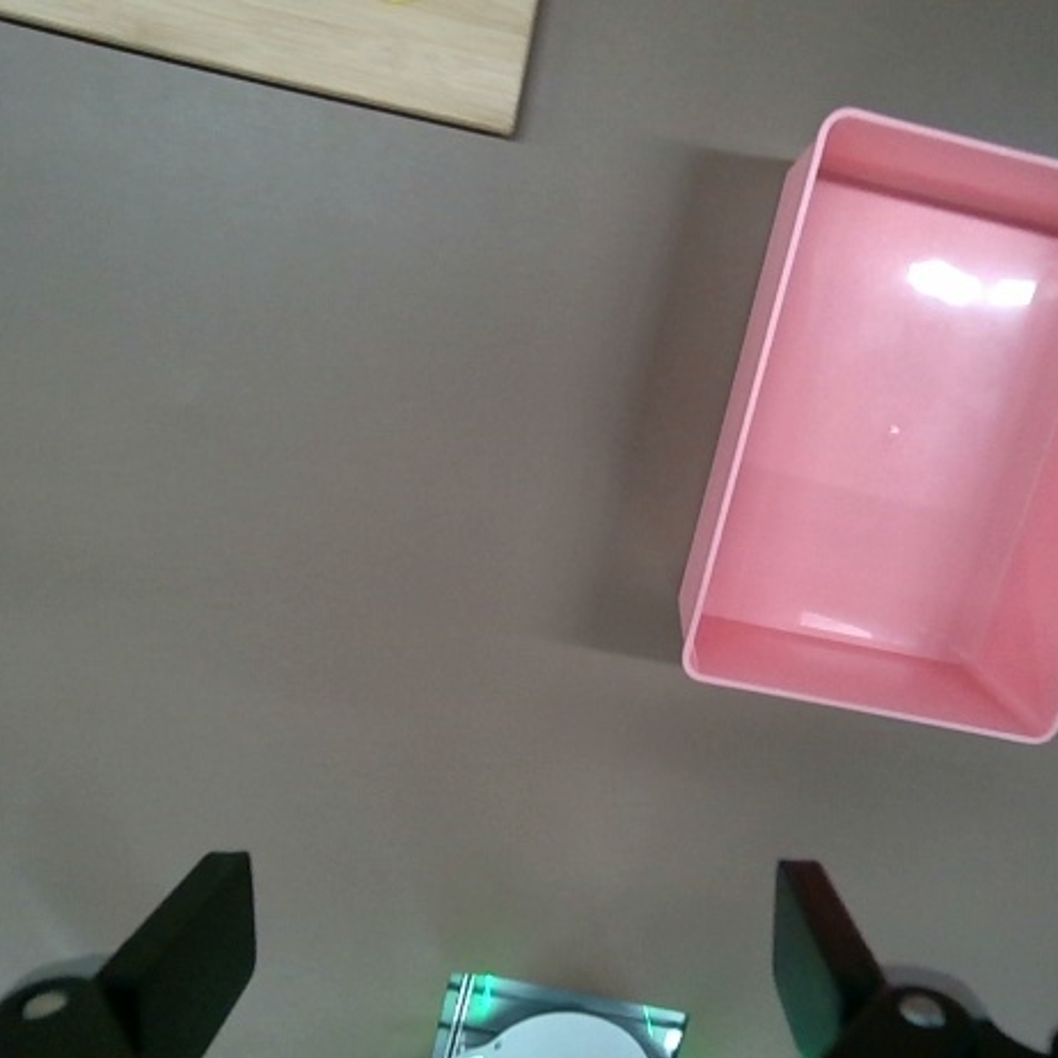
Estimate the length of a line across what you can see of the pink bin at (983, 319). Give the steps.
Physical size ≈ 32.4 cm
Opposite edges: (889, 713), (1030, 156)
Size in pixels = sqrt((1030 - 889)^2 + (713 - 156)^2) = 575 px
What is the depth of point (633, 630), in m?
0.627
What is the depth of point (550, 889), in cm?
68.1
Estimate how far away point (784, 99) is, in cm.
53.7
